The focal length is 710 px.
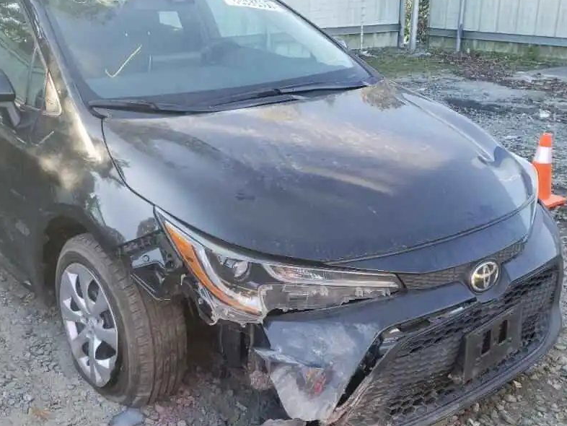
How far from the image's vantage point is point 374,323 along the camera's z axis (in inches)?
86.0

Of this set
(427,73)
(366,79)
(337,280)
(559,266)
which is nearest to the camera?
(337,280)

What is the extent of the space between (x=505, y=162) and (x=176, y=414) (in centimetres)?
166

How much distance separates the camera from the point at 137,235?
238cm

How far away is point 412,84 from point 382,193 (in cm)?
780

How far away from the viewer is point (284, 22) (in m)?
3.81

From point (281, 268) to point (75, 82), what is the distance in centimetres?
124

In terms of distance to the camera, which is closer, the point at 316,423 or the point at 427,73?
the point at 316,423

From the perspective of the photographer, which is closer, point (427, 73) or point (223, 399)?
point (223, 399)

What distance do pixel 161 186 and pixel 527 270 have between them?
1309 mm

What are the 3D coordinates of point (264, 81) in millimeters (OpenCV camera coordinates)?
(-88, -590, 3208)

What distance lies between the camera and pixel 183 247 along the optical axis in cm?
226

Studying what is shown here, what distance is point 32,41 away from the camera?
3016mm

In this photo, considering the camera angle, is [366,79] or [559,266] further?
[366,79]

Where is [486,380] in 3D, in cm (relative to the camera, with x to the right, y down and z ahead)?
(73, 60, 258)

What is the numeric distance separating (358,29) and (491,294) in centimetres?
1066

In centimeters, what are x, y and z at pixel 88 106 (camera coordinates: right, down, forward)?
(-76, -41, 274)

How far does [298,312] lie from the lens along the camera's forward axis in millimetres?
2220

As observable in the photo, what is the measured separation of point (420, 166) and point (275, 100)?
73 centimetres

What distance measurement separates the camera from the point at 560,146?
6758 mm

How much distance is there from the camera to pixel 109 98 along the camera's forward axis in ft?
9.24

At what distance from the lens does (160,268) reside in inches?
91.4

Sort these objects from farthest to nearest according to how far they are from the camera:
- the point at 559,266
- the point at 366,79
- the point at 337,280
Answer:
1. the point at 366,79
2. the point at 559,266
3. the point at 337,280
